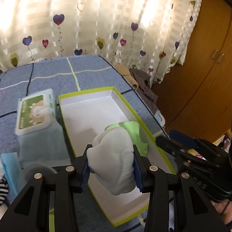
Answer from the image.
**camera distance: the white cloth near (112, 157) less than pixel (37, 58)? (yes/no)**
yes

**Distance from camera: which is greater, pixel (43, 114) or pixel (190, 65)?**
pixel (190, 65)

**Can you see whether pixel (89, 38) or pixel (107, 80) is farther from the camera?**
pixel (89, 38)

**depth from camera for pixel (79, 132)
Use cm.**
21.9

**How far does pixel (74, 80) lie from the point of view of this shot? Use cm.**
32.6

**From pixel (89, 38), how far is the white cloth near (112, 157)? Use cm.**
61.0

**Judging from the image, how far is pixel (190, 65) from pixel (79, 132)? Use cm.**
91.1

